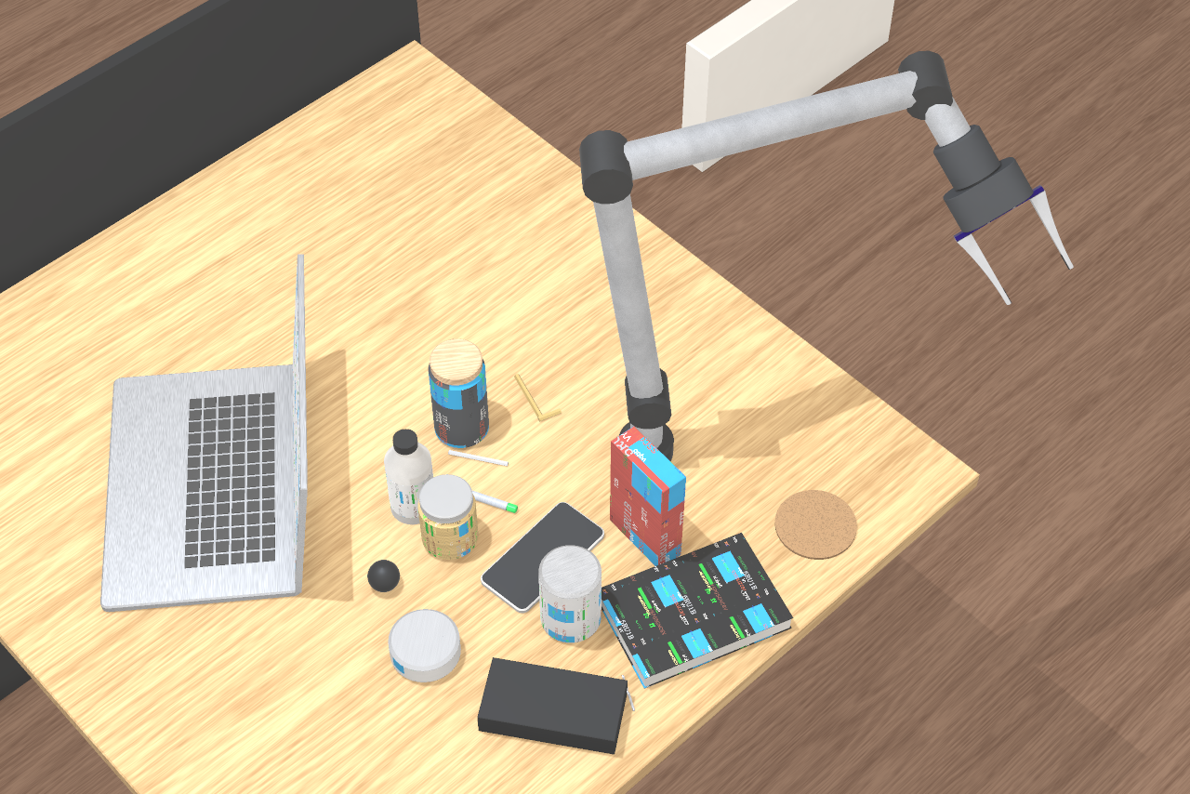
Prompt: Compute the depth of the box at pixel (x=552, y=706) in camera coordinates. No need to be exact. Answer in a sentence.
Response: I'd estimate 2.3m.

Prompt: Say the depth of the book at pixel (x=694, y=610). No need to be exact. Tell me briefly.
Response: 2.4m or so.

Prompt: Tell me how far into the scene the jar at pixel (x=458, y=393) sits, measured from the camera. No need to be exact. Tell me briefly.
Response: Looks like 2.4m.

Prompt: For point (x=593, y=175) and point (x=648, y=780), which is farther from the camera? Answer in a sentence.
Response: Point (x=648, y=780) is deeper.

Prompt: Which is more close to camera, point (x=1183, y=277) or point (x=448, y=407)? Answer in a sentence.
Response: Point (x=448, y=407) is nearer the lens.

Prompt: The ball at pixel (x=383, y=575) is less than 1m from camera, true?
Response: nope

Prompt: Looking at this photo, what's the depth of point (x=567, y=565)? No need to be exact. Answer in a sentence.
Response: The depth is 2.3m.

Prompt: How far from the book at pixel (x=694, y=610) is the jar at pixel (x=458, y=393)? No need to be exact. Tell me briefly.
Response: ~0.4m

